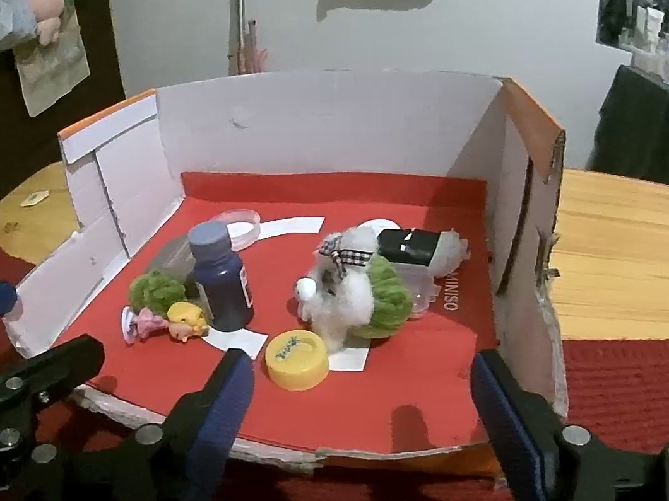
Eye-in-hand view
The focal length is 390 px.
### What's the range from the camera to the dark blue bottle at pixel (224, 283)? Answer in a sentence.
Relative to the camera, the dark blue bottle at pixel (224, 283) sits at a depth of 18.8 centimeters.

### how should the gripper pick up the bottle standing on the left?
grip its body gently, keep it upright

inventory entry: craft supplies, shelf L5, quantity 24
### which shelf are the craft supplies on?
they're on shelf L5.

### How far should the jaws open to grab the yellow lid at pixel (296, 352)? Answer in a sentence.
To grasp the yellow lid at pixel (296, 352), the gripper must open about 3.1 centimeters.

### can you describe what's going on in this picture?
a shallow open cardboard box with white inner walls and a red bottom sits on a table, holding a mix of small items like a bottle, a yellow lid, fluffy things and little toys. dark gripper fingers reach in from the bottom of the view, and there's a pale wall behind.

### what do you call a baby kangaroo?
a joey

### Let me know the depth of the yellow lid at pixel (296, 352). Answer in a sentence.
The yellow lid at pixel (296, 352) is at a depth of 17.5 centimeters.

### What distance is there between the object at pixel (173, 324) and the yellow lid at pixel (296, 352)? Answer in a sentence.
The Euclidean distance from the object at pixel (173, 324) to the yellow lid at pixel (296, 352) measures 7.0 centimeters.

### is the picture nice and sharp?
not really, it's a bit soft and grainy, though the main things are still easy to make out.

